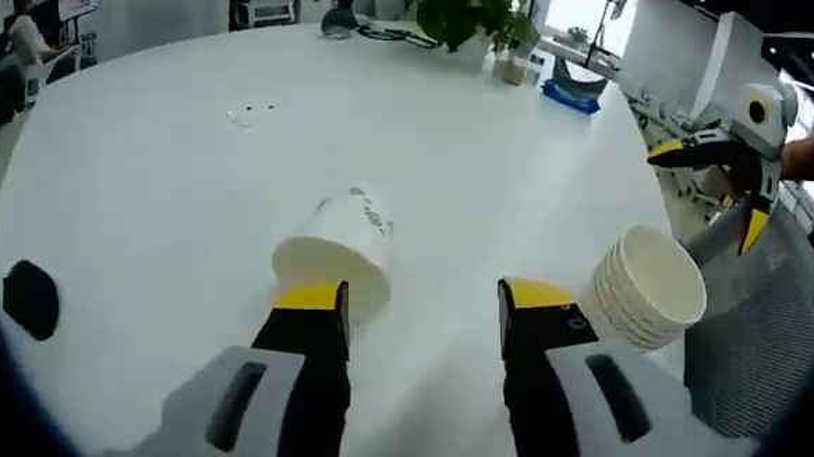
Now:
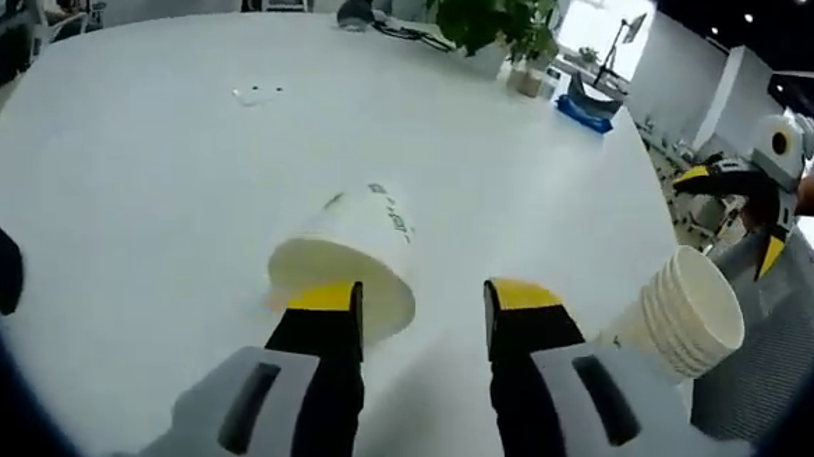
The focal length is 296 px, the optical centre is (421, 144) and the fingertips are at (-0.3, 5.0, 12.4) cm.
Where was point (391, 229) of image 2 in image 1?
[368, 224]
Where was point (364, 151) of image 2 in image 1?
[351, 156]
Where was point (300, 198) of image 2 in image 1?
[292, 206]
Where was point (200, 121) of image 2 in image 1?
[200, 145]
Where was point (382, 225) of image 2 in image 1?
[360, 222]
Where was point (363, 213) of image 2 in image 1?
[343, 214]
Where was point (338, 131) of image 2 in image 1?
[326, 141]
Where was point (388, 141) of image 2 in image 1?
[373, 145]
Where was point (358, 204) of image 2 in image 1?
[340, 206]
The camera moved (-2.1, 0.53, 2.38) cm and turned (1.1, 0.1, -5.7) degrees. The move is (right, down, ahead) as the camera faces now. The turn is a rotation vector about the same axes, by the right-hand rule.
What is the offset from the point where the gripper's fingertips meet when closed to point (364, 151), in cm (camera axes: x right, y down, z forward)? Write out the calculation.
Match in image 1: (351, 156)
Lens distortion: small
With the camera's turn undone = (351, 156) rotated by (-1.1, -0.1, 5.7) degrees = (349, 155)
Parallax in x = 349 - 364 = -15 px
Pixels from centre = 349 - 421 = -72 px
Depth = (focal length * move right - pixels from centre * move ahead) / parallax = (296 * (-2.1) - (-72) * 2.38) / (-15) = (-621.6 - (-171.36)) / (-15) = -450.24 / (-15) = 30.0 cm
Right of the camera = (x - centre x) * depth / focal length = (364 - 421) * 30.0 / 296 = -5.8 cm
Down from the camera = (y - centre y) * depth / focal length = (151 - 144) * 30.0 / 296 = 0.7 cm
Offset = (right, down, depth) - fingertips = (-5.8, 0.7, 30.0) - (-0.3, 5.0, 12.4) = (-5.5, -4.3, 17.6) cm
Would closing now pinch that exact spot? no
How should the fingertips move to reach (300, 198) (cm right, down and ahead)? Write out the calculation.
Match in image 1: (292, 206)
Lens distortion: too large to triangulate
Estimated depth ~ 21.2 cm
Right of the camera ~ -9.4 cm
Down from the camera ~ 4.2 cm
Offset = (right, down, depth) - fingertips = (-9.4, 4.2, 21.2) - (-0.3, 5.0, 12.4) = (-9.1, -0.8, 8.8) cm
Would closing now pinch that exact spot? no
